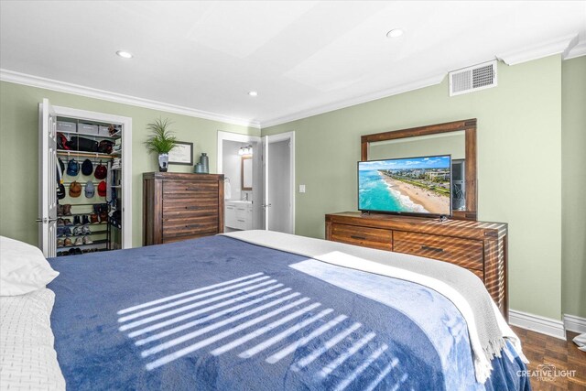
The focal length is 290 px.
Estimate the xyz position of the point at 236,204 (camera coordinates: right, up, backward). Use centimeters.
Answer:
(-136, -22, -699)

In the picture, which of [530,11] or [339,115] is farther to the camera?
[339,115]

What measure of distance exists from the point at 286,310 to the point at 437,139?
9.22ft

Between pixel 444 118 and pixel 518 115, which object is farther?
pixel 444 118

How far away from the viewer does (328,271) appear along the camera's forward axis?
55.7 inches

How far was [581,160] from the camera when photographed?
2.45 m

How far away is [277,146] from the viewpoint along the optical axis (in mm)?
5602

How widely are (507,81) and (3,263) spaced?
3697 millimetres

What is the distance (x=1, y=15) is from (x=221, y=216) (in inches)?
116

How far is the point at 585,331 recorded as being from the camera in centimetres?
245

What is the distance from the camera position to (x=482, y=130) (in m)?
2.83

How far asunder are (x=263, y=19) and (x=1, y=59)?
266cm

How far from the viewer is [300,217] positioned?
4656 mm

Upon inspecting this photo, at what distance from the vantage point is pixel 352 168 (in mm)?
3930

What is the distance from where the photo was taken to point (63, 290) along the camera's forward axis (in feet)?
3.95

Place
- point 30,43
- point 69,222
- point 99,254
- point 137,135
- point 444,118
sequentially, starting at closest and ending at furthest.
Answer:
1. point 99,254
2. point 30,43
3. point 444,118
4. point 137,135
5. point 69,222

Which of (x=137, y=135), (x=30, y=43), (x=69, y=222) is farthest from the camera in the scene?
(x=69, y=222)

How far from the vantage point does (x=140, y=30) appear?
2.27m

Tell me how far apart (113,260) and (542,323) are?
3.40 metres

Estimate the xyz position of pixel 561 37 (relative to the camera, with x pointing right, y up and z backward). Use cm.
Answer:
(218, 129, -236)

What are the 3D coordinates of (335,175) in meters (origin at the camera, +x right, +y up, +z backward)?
(0.61, 0.29, -4.12)

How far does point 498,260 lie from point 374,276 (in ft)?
5.68

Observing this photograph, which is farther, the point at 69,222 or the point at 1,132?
the point at 69,222
